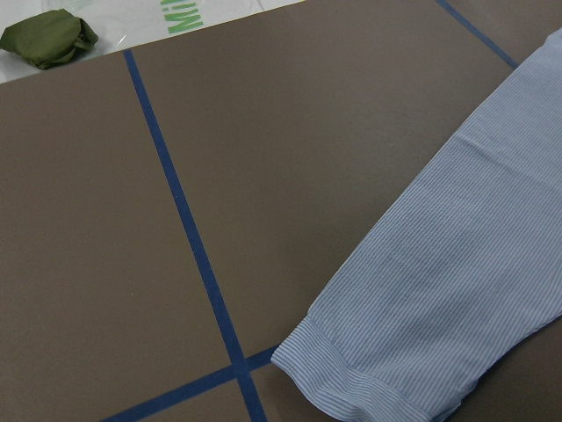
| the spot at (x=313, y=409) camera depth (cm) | 28.1 |
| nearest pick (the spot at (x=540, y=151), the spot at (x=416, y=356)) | spot at (x=416, y=356) |
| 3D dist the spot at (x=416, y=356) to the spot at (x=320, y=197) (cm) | 15.4 |
